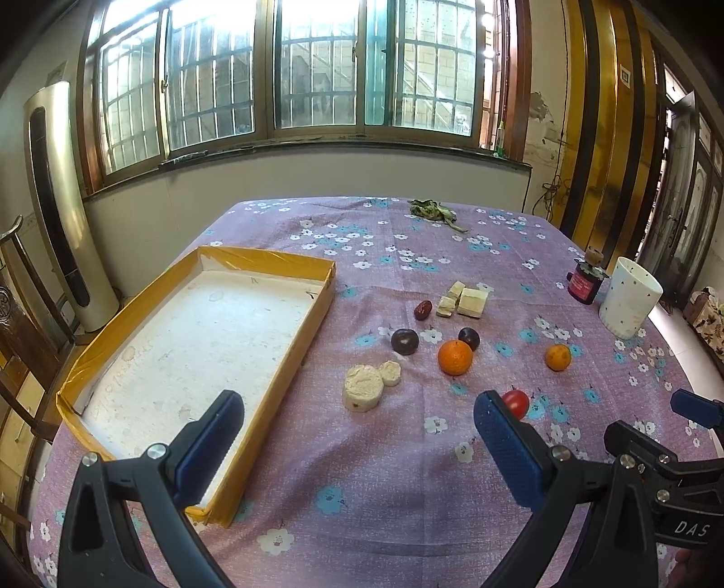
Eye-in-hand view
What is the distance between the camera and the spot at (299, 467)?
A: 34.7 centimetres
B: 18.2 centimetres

B: 18.2 centimetres

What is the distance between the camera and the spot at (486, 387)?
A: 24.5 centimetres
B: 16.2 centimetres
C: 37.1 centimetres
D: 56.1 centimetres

A: 24.5 centimetres

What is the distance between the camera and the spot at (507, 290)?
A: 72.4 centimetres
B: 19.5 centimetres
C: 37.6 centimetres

C: 37.6 centimetres

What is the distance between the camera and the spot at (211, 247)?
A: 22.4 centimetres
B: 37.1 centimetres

B: 37.1 centimetres

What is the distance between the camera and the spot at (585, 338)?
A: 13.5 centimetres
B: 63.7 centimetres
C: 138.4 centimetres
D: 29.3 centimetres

D: 29.3 centimetres

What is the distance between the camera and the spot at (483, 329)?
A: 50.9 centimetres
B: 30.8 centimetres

B: 30.8 centimetres

